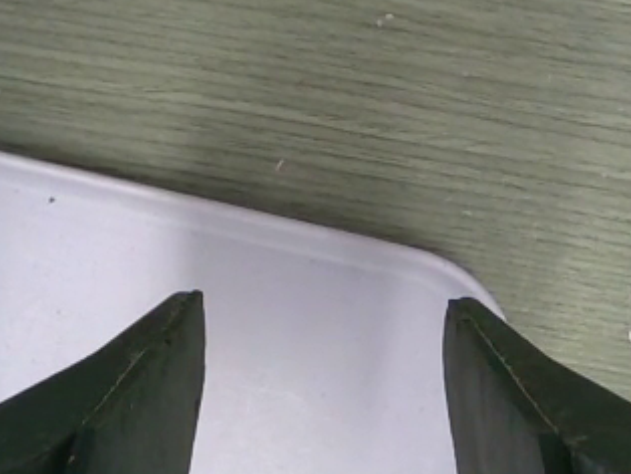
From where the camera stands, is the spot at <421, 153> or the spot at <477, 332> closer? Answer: the spot at <477, 332>
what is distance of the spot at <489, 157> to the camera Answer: roughly 213 mm
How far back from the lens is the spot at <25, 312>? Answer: roughly 220 mm
